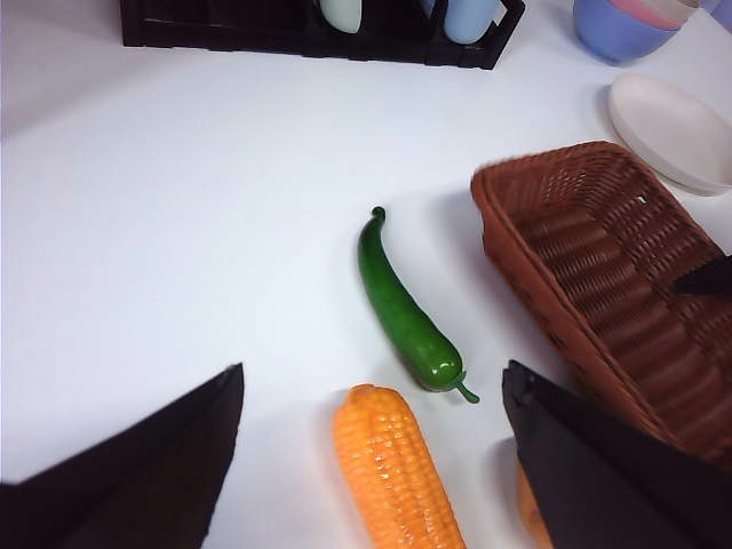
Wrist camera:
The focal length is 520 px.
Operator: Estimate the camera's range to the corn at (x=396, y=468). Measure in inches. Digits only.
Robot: 10.5
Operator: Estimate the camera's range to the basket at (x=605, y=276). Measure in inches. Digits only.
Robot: 17.5
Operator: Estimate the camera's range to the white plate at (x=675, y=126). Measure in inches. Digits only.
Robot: 26.7
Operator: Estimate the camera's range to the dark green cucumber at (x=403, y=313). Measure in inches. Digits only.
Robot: 13.8
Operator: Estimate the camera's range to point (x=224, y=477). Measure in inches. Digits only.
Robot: 4.3
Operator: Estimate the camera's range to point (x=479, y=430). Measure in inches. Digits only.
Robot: 13.8
